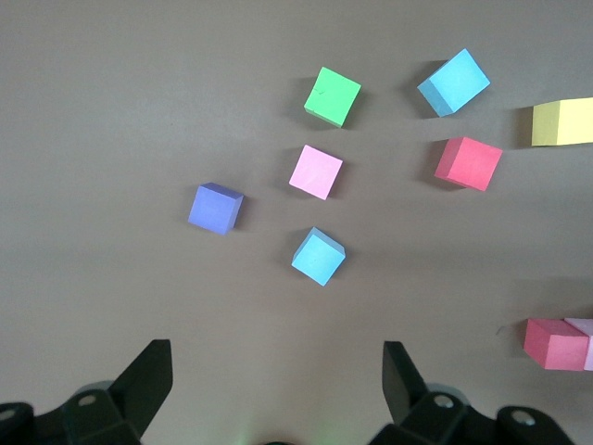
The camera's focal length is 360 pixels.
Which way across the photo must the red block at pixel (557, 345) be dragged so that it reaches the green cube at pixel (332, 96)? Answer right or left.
left
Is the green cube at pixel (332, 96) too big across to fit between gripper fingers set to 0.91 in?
Yes.
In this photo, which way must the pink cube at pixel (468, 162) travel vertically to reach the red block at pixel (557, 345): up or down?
down
